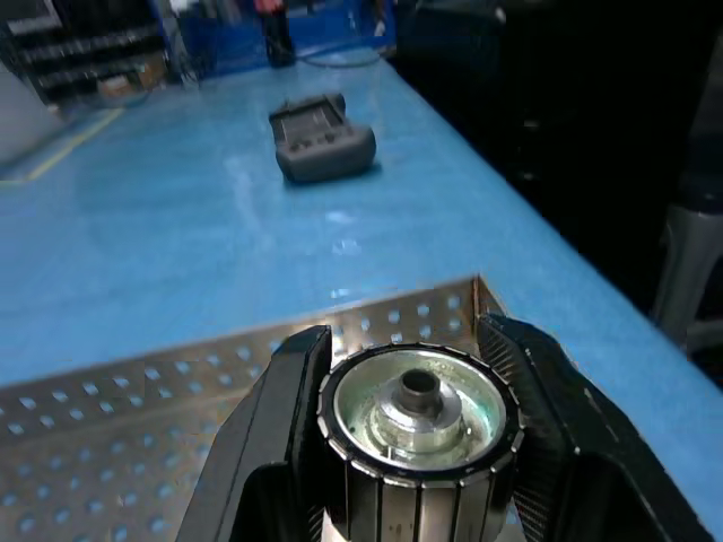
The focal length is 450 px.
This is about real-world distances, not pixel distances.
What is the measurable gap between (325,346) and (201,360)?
4.95 inches

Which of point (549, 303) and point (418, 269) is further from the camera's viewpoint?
point (418, 269)

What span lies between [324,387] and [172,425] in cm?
14.0

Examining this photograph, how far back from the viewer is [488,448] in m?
0.068

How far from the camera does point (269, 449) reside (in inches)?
2.50

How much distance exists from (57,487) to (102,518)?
0.092 feet

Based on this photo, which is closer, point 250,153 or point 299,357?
point 299,357

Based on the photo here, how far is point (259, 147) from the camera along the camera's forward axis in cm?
50.3

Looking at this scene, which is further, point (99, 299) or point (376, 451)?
point (99, 299)

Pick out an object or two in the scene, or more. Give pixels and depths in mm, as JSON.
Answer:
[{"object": "shiny ribbed roller", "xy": [415, 435], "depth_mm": 68}]

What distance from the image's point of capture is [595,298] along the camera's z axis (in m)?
0.220

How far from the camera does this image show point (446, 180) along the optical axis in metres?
0.359

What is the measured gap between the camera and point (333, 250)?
11.81 inches

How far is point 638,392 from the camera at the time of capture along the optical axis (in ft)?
0.554

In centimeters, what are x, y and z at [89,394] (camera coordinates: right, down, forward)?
(-12.4, 5.6, 20.1)

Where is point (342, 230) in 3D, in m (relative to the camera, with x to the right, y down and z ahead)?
(-0.014, -0.030, 0.319)

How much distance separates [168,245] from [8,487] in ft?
0.640

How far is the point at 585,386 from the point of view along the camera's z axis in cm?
7.3
